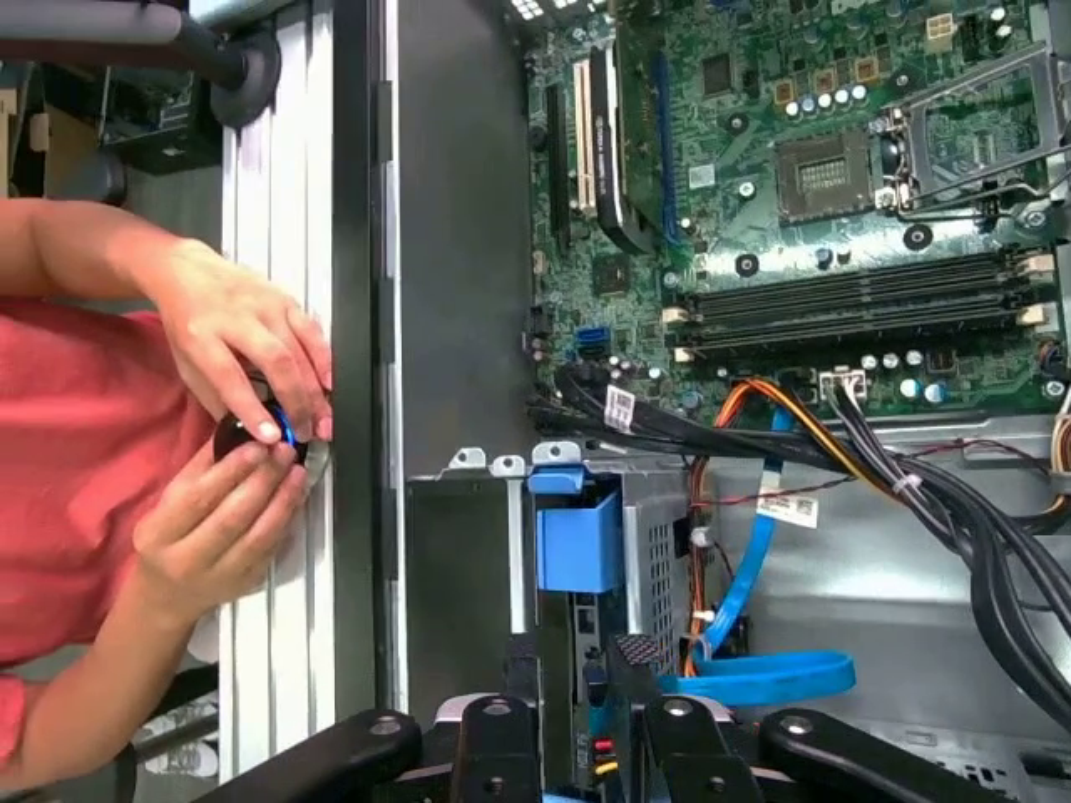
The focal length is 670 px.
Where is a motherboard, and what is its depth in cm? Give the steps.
Pixel: (800, 193)
Opposite edges: (532, 209), (1056, 209)
Apparent size = 1056 - 532 = 524 px
Physical size ≈ 25.1 cm
Depth = focal length * physical size / apparent size = 670 * 25.1 / 524 = 32.1 cm
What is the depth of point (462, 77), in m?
0.32
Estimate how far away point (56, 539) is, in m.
0.59
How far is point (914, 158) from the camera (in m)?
0.30
